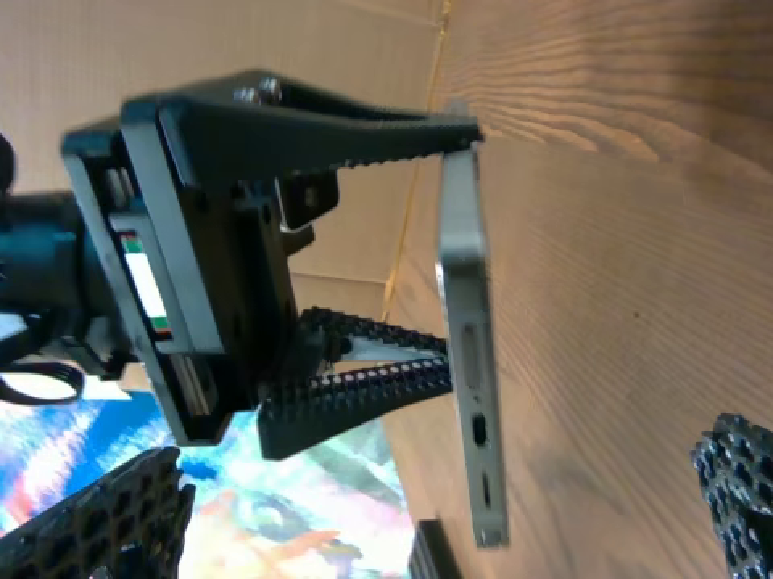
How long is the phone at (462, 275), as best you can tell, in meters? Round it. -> 0.10 meters or so.
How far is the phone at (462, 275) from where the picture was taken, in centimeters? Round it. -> That's 10 centimeters.
